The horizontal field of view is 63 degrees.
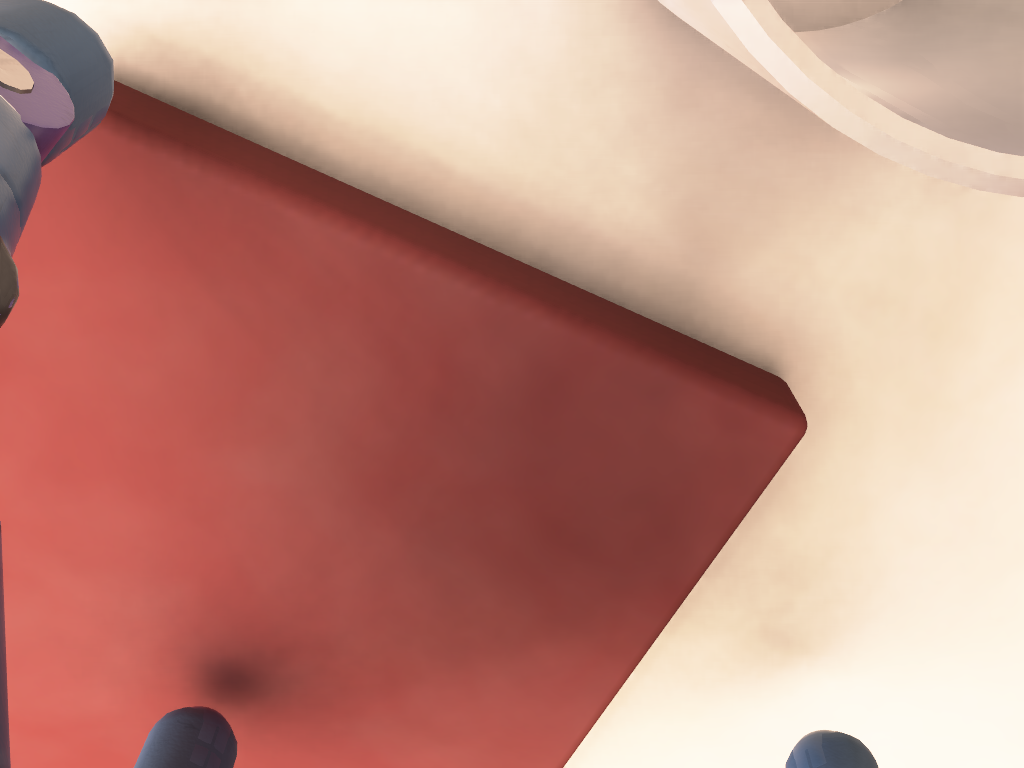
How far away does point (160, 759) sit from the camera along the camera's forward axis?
0.188 m

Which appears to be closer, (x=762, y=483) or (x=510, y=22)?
(x=510, y=22)

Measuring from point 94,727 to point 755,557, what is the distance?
0.191m

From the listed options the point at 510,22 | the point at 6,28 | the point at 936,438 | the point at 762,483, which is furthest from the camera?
the point at 936,438

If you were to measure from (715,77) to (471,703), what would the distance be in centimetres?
16.8

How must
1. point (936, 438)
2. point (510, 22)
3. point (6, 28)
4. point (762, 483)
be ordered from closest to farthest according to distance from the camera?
point (6, 28) → point (510, 22) → point (762, 483) → point (936, 438)

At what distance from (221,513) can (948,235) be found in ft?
0.590

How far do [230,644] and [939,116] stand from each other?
0.659ft

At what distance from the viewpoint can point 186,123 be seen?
0.563ft

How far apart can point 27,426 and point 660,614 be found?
156 millimetres

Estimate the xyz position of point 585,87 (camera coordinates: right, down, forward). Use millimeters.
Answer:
(15, -62, 176)

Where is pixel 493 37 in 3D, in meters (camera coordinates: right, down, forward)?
(-0.004, -0.071, 0.172)

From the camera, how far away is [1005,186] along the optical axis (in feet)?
0.250

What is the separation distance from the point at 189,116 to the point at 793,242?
135 millimetres

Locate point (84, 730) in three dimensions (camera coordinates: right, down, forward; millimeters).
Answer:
(-120, 98, 236)

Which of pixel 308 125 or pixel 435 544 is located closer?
pixel 308 125

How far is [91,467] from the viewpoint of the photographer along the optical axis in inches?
7.67

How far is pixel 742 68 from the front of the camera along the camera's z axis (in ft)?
0.570

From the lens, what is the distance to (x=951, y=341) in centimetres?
20.0

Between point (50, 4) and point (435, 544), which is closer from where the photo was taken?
point (50, 4)

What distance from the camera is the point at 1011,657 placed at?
0.246 metres

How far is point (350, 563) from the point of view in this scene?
20.6cm

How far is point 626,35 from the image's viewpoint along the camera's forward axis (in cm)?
17.1
